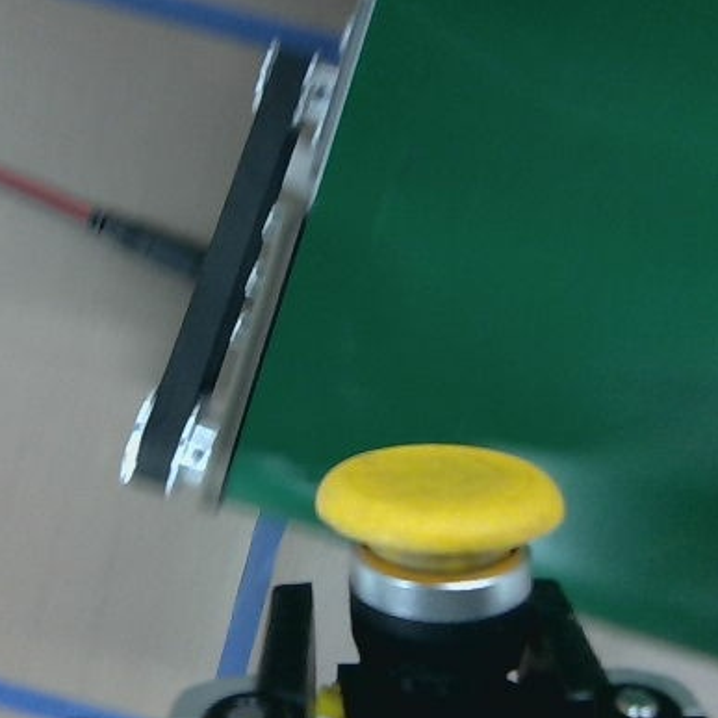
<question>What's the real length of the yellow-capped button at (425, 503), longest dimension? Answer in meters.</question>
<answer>0.040 meters.</answer>
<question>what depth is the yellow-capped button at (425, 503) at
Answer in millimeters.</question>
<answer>132 millimeters.</answer>
